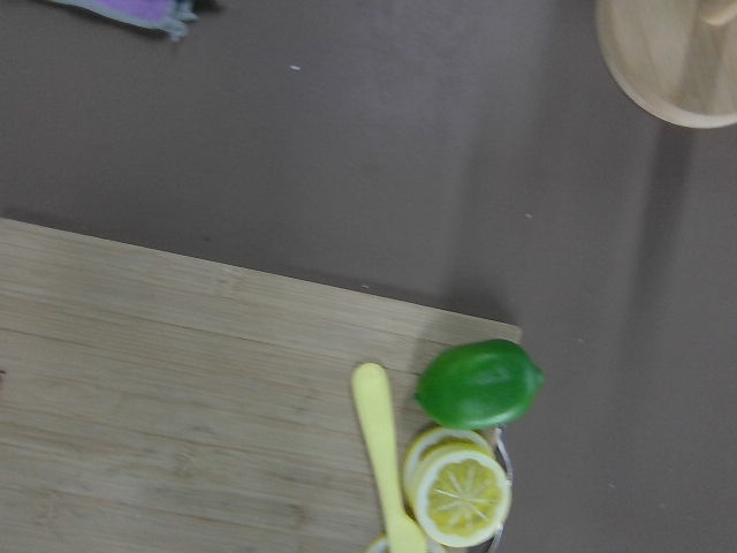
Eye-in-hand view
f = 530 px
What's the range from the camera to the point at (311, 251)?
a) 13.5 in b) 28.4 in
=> a) 13.5 in
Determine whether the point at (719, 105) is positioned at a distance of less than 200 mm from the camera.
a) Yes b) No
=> b) No
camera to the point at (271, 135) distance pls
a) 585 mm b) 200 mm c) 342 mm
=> c) 342 mm
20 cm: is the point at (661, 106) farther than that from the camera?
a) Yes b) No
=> a) Yes
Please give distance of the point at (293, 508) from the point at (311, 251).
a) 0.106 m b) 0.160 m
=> b) 0.160 m
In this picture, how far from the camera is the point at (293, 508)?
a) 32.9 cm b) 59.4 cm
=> a) 32.9 cm
